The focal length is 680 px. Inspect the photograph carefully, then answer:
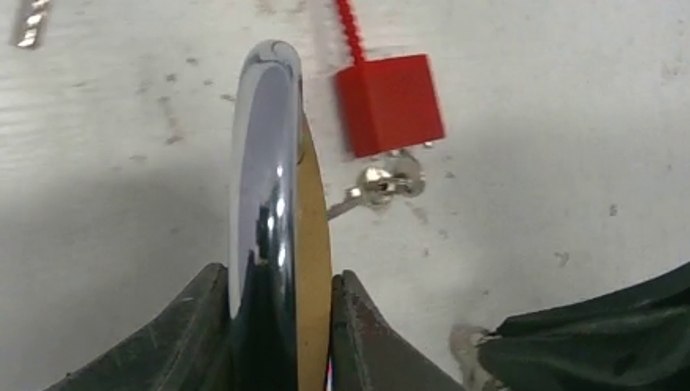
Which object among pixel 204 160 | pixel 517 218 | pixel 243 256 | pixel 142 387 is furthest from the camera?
pixel 517 218

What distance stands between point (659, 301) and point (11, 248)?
18.4cm

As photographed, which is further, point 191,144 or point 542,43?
point 542,43

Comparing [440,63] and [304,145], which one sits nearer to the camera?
[304,145]

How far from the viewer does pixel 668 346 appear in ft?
0.573

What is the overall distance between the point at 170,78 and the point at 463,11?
121mm

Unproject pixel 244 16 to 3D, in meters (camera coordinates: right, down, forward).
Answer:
(-0.033, -0.059, 0.223)

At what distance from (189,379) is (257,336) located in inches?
0.88

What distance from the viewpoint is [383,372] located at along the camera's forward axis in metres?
0.088

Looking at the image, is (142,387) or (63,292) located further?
(63,292)

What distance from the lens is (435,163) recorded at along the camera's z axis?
26.4 centimetres

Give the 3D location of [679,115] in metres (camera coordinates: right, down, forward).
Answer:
(0.161, -0.038, 0.337)

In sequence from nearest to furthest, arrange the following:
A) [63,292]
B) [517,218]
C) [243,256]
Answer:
[243,256] → [63,292] → [517,218]

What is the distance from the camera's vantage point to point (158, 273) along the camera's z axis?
0.210m

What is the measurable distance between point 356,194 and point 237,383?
13.2 cm

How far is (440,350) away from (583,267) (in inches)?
3.28

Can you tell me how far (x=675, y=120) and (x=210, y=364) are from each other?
0.985ft

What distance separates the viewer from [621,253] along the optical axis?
0.318 metres

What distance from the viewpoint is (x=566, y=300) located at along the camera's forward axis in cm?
30.0

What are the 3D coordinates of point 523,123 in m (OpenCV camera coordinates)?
(0.073, -0.029, 0.286)

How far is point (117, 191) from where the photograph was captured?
0.204m

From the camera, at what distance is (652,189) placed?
1.075ft

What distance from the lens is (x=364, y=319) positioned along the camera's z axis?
11.0cm
